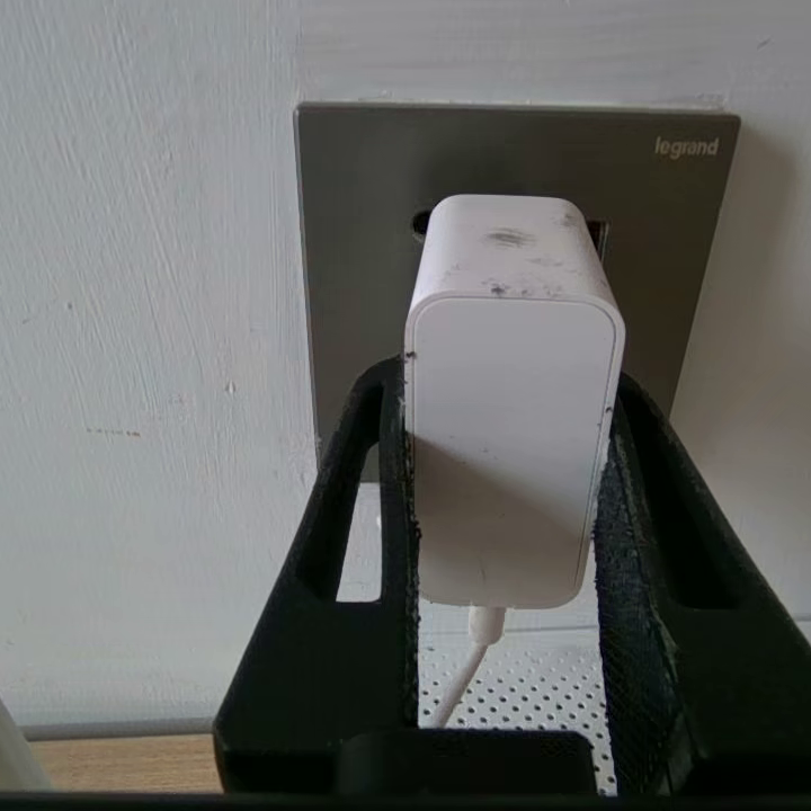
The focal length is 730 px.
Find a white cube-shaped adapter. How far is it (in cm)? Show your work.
Location: (515, 322)
Endpoints: (404, 395), (612, 407)
Apparent span = sqrt((612 - 404)^2 + (407 - 395)^2) = 208 px
Actual span: about 3.0 cm
Depth = focal length * actual span / apparent span = 730 * 3.0 / 208 = 10.5 cm
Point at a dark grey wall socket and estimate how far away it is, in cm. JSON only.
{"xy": [390, 156], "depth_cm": 14.6}
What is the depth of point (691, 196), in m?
0.153
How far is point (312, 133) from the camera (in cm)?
14.3
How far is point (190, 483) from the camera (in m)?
0.197
